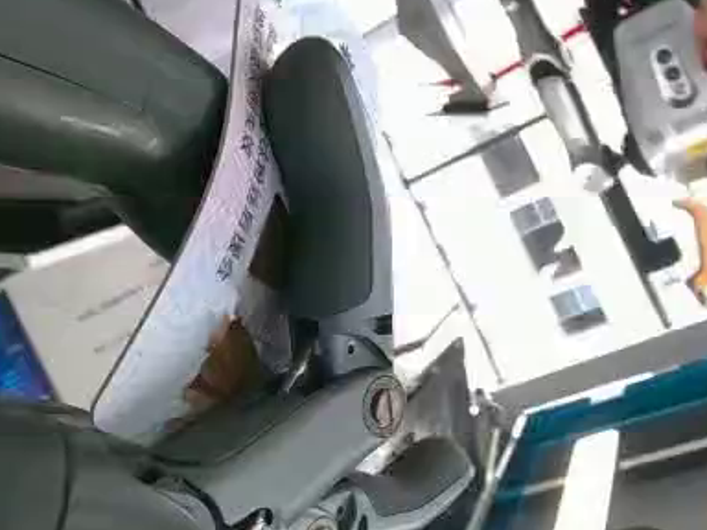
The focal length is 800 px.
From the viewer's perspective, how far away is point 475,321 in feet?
20.052

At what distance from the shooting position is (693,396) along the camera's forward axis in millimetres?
3875

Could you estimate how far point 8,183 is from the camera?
109.0cm

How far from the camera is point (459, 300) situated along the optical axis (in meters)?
6.074

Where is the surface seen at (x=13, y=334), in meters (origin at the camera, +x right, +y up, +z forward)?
(-2.868, -0.581, 6.539)

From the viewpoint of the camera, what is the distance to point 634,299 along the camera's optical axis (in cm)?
572.8

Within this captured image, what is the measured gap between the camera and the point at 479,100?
145.92 inches

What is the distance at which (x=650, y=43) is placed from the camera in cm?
177.3

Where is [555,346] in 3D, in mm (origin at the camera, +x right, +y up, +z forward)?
(1457, -597, 5921)

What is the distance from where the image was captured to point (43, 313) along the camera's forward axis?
643.5 cm

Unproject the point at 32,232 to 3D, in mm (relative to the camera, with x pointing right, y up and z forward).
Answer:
(-412, 41, 994)

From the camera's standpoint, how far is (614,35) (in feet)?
6.007
